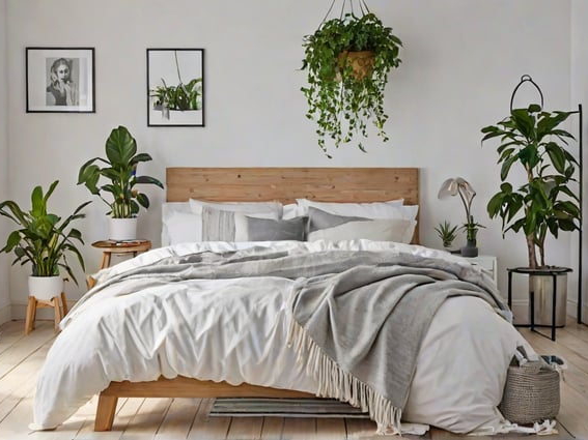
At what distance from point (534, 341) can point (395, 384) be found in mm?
2283

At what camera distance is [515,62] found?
6.16 m

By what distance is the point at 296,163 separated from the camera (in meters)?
6.17

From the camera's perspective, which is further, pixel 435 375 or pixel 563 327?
pixel 563 327

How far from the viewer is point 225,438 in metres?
3.46

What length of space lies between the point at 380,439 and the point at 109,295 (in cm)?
140

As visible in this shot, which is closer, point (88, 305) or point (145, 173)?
point (88, 305)

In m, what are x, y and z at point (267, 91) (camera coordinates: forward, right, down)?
(6.15, -0.20, -0.96)

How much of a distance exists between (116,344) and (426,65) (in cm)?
357

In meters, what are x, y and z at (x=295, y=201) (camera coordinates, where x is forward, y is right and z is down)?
(6.13, 0.01, -0.14)

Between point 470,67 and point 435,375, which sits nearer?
point 435,375

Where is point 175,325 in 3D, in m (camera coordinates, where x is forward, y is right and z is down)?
(3.52, -0.51, 0.45)

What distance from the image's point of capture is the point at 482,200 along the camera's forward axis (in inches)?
244

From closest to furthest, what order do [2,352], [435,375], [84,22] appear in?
[435,375] → [2,352] → [84,22]

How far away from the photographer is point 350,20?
19.8 ft

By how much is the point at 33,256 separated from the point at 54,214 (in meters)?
0.33

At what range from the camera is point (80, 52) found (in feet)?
20.1

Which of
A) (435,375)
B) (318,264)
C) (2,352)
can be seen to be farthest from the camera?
(2,352)

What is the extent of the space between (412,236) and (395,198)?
16.6 inches

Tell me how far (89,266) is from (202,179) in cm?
110

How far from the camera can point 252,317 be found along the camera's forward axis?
11.6 feet

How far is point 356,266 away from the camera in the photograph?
4.06 meters

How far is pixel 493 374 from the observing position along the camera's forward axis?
136 inches
